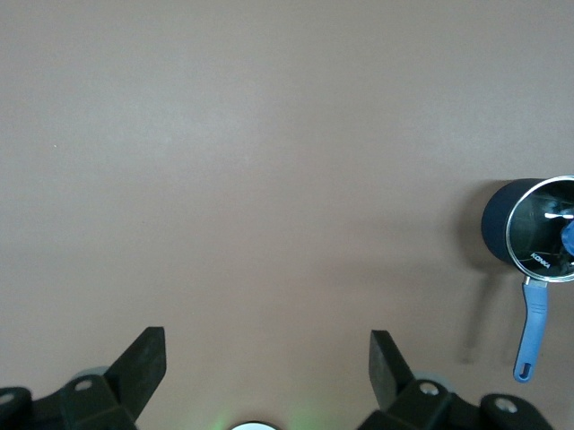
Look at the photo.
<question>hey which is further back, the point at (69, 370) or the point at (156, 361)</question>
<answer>the point at (69, 370)</answer>
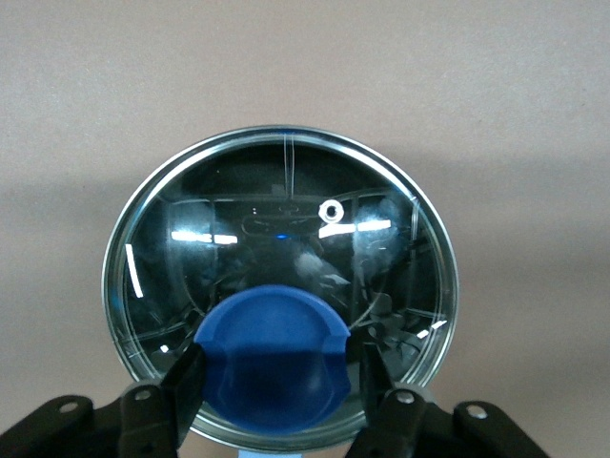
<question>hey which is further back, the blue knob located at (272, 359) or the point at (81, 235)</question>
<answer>the point at (81, 235)</answer>
